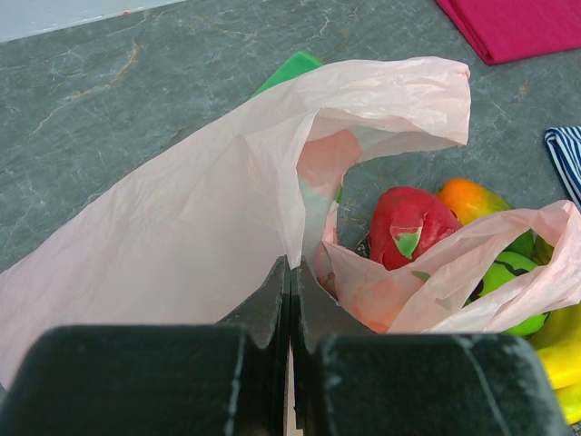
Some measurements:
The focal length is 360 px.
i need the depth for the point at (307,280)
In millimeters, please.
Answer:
116 millimeters or so.
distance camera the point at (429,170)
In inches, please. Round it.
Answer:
18 inches.
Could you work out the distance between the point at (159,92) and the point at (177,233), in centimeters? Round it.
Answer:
Close to 21 centimeters.
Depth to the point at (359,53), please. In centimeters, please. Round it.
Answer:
Its depth is about 51 centimeters.
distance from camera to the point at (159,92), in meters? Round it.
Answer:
Close to 0.45 meters.
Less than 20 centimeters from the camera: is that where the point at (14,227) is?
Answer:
no
